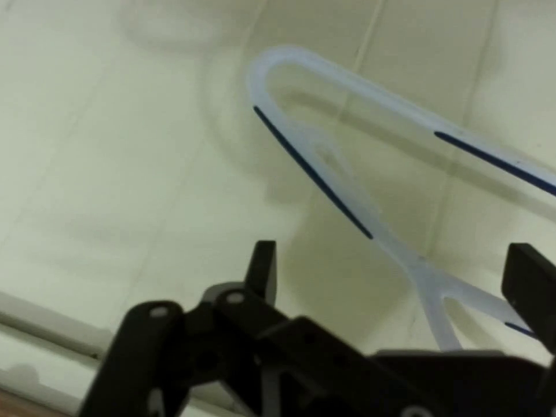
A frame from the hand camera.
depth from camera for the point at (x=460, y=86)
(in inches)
12.1 in, roughly.
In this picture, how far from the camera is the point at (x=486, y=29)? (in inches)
It's 12.7 in away.
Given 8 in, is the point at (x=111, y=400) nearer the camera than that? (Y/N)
Y
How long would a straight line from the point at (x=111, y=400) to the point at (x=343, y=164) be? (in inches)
The distance is about 9.1 in.
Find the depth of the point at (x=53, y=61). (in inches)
Looks like 12.3 in.
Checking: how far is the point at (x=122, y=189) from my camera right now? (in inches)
Approximately 11.2 in.
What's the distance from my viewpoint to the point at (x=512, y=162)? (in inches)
I'd estimate 11.5 in.
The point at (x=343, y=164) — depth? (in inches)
It's about 11.4 in away.
